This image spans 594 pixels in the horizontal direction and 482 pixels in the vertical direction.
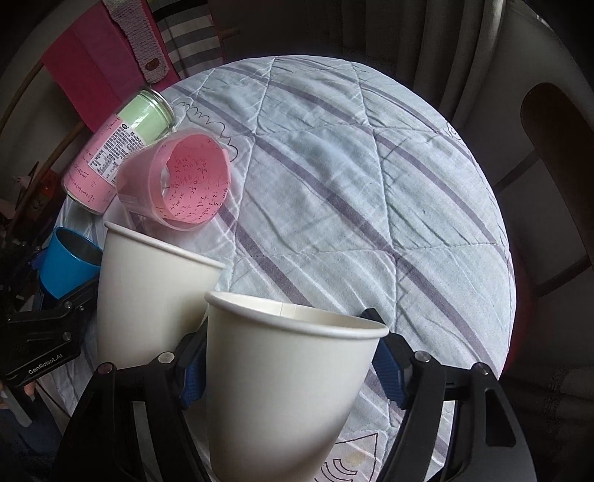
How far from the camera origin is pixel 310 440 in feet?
0.206

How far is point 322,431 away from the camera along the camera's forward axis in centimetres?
6.5

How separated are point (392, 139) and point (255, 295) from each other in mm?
153

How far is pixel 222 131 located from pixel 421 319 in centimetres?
21.3

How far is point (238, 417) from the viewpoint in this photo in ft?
0.206

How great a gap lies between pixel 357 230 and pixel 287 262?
4.6 cm

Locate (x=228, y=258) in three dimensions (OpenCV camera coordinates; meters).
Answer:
(-0.041, 0.003, 0.142)

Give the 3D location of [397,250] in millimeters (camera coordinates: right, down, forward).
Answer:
(62, -2, 126)

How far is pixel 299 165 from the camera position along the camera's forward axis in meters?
0.154

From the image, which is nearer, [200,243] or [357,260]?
[357,260]

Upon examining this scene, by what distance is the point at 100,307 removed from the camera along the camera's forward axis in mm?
80

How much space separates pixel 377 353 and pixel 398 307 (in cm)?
3.7

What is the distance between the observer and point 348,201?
139mm

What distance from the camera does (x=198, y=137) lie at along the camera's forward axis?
12.5 centimetres

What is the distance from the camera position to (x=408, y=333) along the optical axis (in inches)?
4.35

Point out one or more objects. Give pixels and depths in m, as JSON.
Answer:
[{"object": "quilted tablecloth", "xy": [353, 178], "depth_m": 0.144}, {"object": "white paper cup", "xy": [286, 374], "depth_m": 0.060}]
